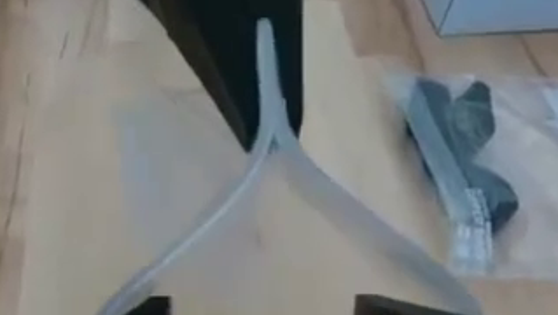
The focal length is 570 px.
depth reading for the surface at (219, 188): 13 inches
the surface at (83, 154) compared to the surface at (537, 14), nearer: The surface at (83, 154)
dist the surface at (508, 34) to the surface at (62, 130): 13 inches
range to the surface at (508, 34): 18 inches
lens-to-surface at (62, 130) distance: 14 inches
the surface at (151, 63) range from camera: 16 inches
the surface at (441, 205) z distance from camera: 14 inches
